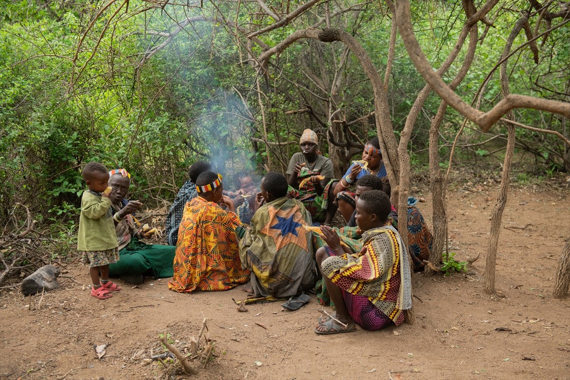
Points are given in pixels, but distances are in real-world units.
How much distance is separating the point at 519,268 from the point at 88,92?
614 cm

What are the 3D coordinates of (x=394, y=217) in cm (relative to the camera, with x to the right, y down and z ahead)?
(99, 24, 413)

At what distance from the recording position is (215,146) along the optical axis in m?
6.80

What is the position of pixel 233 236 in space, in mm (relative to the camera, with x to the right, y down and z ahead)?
(-514, 471, 4637)

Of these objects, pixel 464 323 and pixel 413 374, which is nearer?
pixel 413 374

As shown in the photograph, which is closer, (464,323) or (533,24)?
(464,323)

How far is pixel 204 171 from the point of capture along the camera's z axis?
15.6ft

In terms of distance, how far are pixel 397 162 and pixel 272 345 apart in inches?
72.5

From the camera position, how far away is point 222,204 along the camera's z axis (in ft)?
16.7

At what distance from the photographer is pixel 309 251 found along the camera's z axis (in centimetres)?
432

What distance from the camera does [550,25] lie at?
5.37 m

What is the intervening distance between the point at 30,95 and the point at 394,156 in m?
4.58

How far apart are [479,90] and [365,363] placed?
241 cm

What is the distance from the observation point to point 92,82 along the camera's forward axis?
6387 mm

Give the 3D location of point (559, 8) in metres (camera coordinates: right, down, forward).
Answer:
(3.21, -2.12, 5.40)

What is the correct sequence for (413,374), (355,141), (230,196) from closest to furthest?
(413,374) < (230,196) < (355,141)

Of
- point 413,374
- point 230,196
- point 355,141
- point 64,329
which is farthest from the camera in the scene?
point 355,141

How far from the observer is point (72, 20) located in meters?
6.52

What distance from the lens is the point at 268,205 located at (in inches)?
175

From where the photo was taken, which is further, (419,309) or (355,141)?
(355,141)

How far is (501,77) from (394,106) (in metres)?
4.17

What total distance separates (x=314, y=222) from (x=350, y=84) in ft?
9.19

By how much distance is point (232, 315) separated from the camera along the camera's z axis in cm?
393
